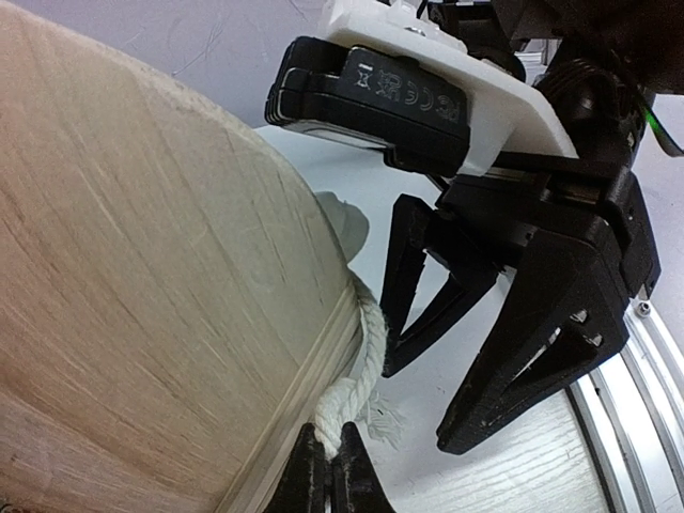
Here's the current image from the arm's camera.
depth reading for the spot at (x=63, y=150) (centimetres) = 3.5
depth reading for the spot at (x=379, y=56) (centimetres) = 7.8
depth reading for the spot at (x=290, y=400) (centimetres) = 9.7
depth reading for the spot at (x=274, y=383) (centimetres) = 9.0
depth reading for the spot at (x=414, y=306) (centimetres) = 24.9
